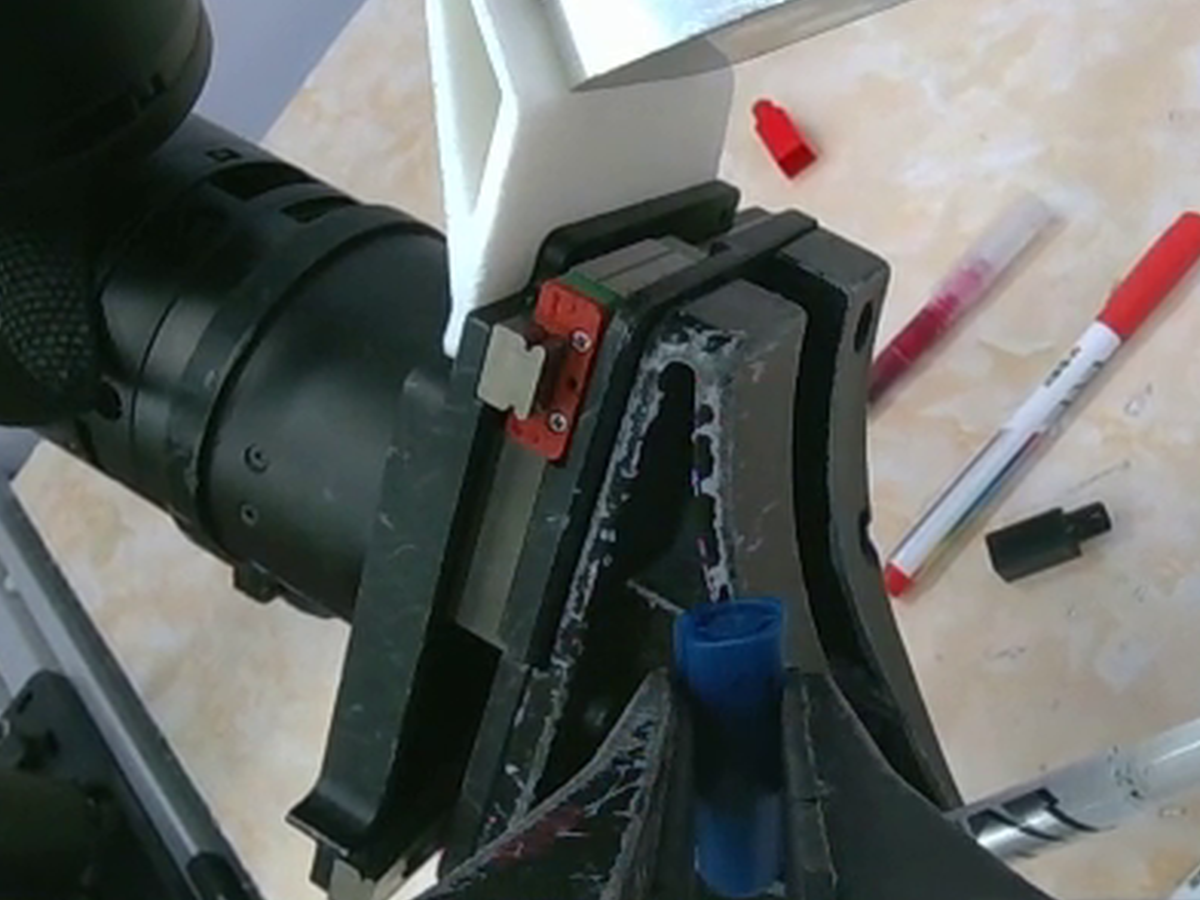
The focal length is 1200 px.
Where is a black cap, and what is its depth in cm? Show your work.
Pixel: (1042, 543)
Endpoints: (993, 560), (1108, 518)
Size in the image = √((1108 - 993)² + (560 - 518)²) = 122 px
Real size ≈ 3.3 cm
Distance from the camera = focal length × real size / size in the image = 1200 × 3.3 / 122 = 32.5 cm
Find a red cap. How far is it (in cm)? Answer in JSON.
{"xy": [776, 130], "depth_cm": 43.6}
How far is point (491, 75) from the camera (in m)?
0.118
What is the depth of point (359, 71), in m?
0.611
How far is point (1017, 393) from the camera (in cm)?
36.2
